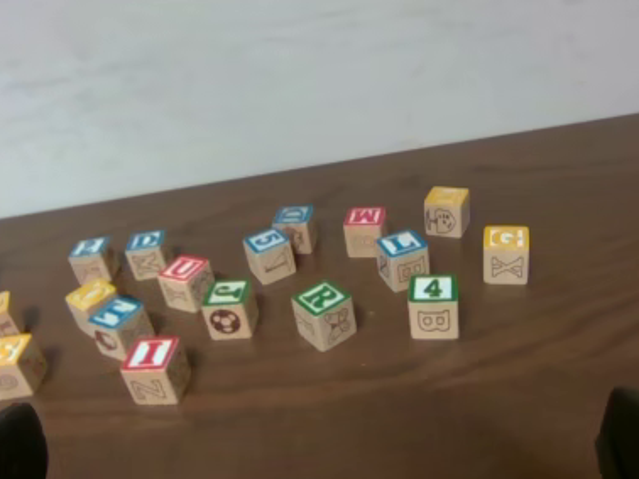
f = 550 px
If a scanner swept across the photo starting from its right edge, which would it reach first, the wooden cube at x=9, y=368 or the yellow-topped cube at x=448, y=198?
The yellow-topped cube
If I poke the yellow-topped cube at x=448, y=198 on its left side, will it slide toward the centre of the photo?
No
To set a cup down right next to the wooden cube at x=9, y=368, which side of the image should it go on, left or right?
Left
